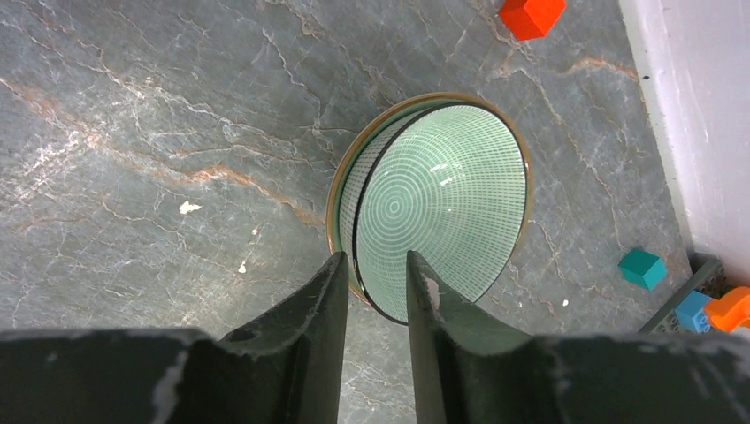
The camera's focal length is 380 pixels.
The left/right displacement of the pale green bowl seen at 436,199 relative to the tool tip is 3.2 centimeters to the right.
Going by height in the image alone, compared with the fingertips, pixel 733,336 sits lower.
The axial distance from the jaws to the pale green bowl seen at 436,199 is 5.7 centimeters.
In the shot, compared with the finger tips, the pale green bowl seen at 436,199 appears higher.
